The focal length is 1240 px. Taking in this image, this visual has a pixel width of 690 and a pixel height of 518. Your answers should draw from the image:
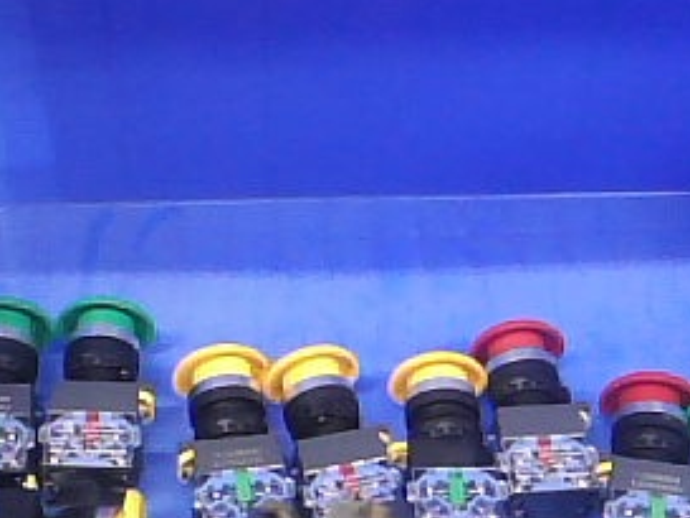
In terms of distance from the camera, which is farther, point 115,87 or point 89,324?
point 115,87

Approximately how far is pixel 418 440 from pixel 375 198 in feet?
0.514

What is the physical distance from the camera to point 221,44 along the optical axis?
1.665 ft

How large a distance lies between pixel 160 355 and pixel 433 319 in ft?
0.384

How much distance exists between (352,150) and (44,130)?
0.135m

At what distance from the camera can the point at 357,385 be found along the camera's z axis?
504 mm

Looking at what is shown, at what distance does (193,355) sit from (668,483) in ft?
0.594

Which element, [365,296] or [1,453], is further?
[365,296]

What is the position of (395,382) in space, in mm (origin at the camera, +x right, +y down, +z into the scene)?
(20, 48, 482)

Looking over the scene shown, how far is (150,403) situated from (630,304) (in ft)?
0.705

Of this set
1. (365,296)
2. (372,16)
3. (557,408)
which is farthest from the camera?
(365,296)

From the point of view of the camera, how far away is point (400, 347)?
0.520 meters

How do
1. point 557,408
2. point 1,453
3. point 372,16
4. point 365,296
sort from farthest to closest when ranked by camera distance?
point 365,296 → point 372,16 → point 557,408 → point 1,453

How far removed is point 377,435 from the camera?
0.454 meters

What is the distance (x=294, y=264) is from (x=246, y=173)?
0.048 m

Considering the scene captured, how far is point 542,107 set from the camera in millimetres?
547

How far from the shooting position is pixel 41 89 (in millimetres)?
516

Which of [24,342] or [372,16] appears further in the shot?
[372,16]

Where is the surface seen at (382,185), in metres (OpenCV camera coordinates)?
(0.017, -0.034, 0.573)

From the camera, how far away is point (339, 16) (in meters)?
0.503

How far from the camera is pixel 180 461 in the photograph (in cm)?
44.2

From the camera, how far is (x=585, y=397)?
50.4 cm

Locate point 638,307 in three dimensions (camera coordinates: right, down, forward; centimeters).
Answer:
(12.7, 2.1, 54.1)
